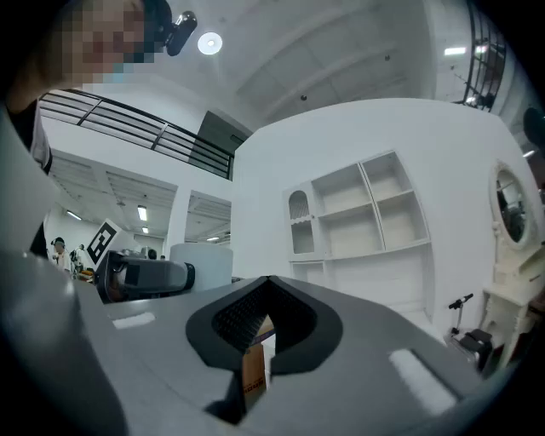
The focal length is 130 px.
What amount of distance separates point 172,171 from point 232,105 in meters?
2.53

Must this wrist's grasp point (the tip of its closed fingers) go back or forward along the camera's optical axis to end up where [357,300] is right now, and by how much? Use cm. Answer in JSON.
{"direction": "back", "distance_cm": 4.5}

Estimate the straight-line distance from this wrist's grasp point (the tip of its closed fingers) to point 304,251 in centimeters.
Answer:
89.5

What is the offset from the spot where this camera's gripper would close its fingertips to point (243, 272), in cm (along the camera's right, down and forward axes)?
(-38.7, 71.8, 155.4)

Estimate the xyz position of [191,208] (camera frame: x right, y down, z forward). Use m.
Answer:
(-1.773, -0.168, 2.526)

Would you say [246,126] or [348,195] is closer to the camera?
[348,195]

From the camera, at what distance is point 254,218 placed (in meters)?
1.74

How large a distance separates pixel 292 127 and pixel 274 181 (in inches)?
34.66

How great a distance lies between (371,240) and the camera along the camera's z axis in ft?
2.73

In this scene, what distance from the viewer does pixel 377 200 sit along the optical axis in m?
0.68

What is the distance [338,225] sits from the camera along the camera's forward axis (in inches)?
40.28

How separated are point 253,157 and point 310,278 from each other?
1986 millimetres

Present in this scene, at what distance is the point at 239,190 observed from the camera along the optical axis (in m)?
2.13

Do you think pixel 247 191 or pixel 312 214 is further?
pixel 247 191

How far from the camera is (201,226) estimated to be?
3893mm

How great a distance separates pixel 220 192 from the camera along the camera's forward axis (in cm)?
209.4

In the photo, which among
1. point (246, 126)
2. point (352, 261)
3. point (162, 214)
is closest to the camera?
point (352, 261)

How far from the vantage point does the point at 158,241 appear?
11.974 ft

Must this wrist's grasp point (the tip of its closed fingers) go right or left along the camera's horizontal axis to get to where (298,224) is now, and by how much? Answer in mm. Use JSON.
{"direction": "right", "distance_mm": 213}

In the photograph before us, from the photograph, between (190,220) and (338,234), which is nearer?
(338,234)

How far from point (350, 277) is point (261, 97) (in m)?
4.15

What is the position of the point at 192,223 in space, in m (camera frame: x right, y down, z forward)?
(-2.455, 0.232, 3.543)

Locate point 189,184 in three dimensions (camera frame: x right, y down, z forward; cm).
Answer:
(-123.9, -47.0, 169.5)

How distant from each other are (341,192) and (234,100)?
3632 mm

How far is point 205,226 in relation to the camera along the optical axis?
150.23 inches

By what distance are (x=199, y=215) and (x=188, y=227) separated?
4.813 ft

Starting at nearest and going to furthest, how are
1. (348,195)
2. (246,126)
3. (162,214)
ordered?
(348,195) → (162,214) → (246,126)
